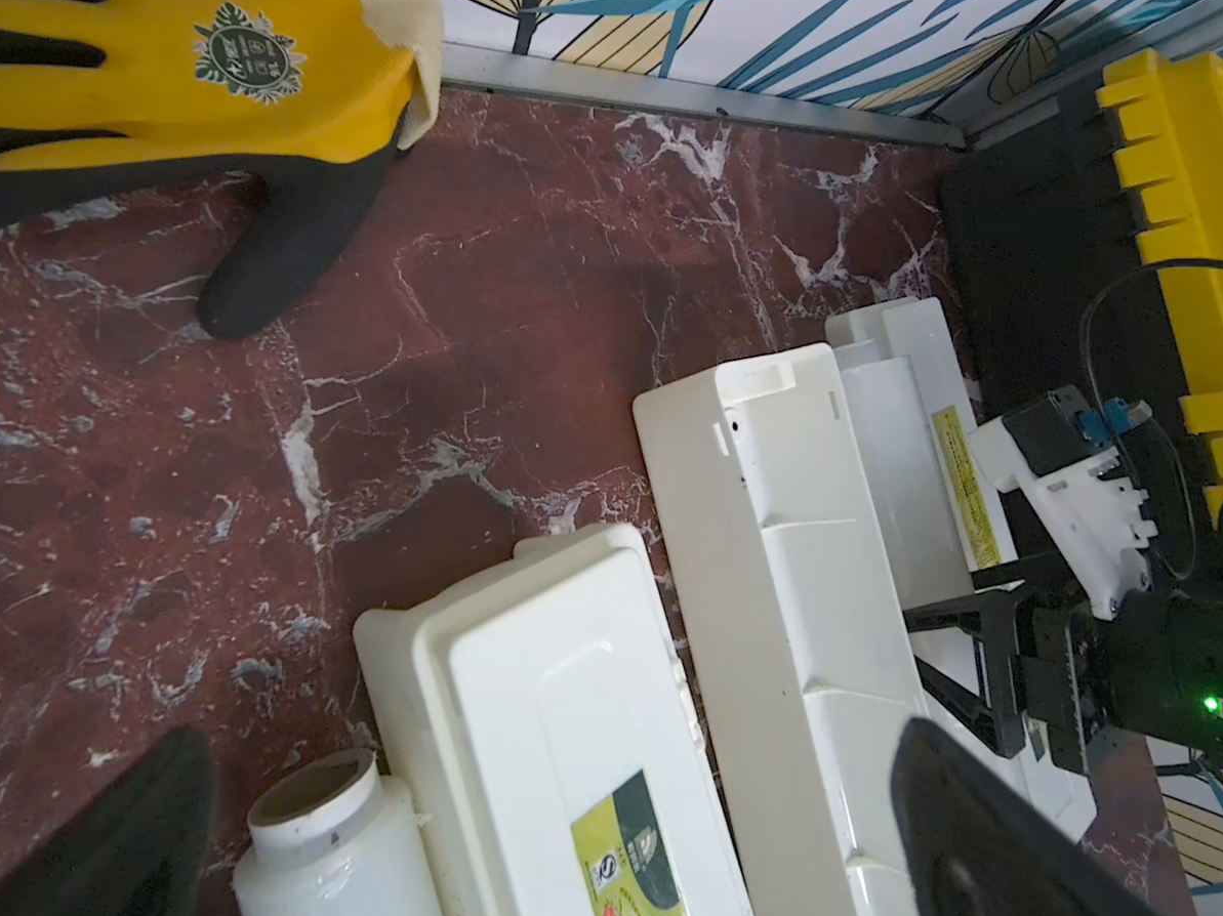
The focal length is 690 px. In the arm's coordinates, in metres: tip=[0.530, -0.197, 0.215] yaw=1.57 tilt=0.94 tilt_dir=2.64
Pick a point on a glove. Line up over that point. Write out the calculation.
Glove: at (167, 57)
Where the gripper would land: (258, 660)
Error right in the image ~ -0.061 m
Error up in the image ~ 0.196 m
Image right, in the arm's axes = (cos(yaw), sin(yaw)) = (cos(1.57), sin(1.57)) = (0.001, 1.000)
Image up, in the arm's axes = (-sin(yaw), cos(yaw)) = (-1.000, 0.001)
Move = error right * image right + error up * image up = -0.061 * (0.001, 1.000) + 0.196 * (-1.000, 0.001) = (-0.196, -0.061) m
Goal = tip + move = (0.530, -0.197) + (-0.196, -0.061) = (0.334, -0.258) m
Length of the move = sqrt((-0.196)**2 + (-0.061)**2) = 0.205 m
Lined up before the move (within 0.02 m)? 0.205 >= 0.02, so no
